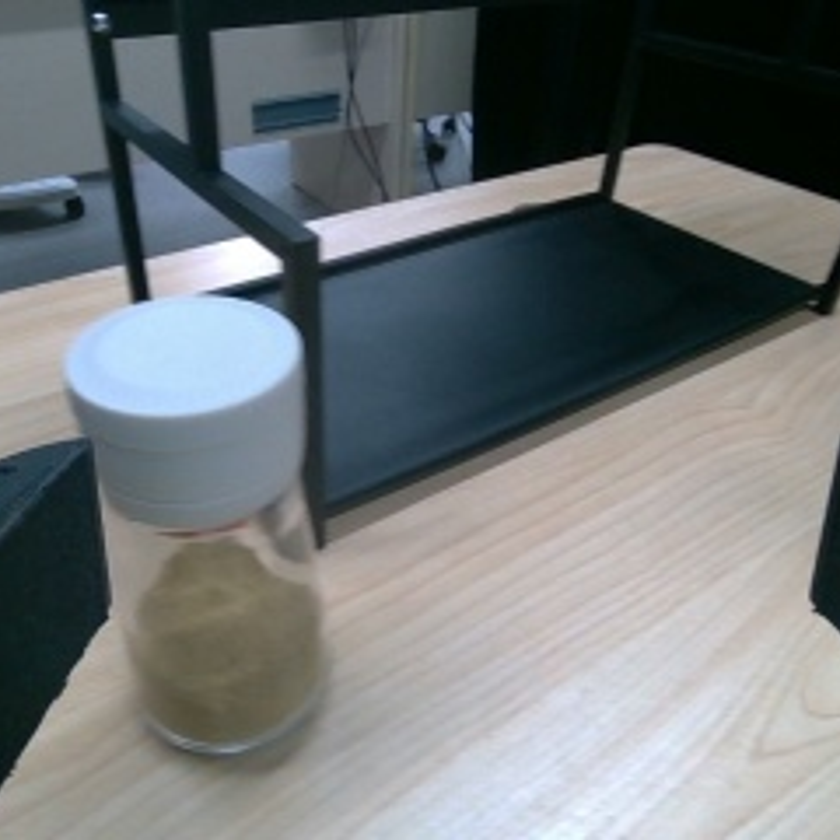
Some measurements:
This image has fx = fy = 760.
The camera is separated from the lid at 187,365 by one hundred eighty-five millimetres.
The lid at 187,365 measures fifty-four millimetres across.
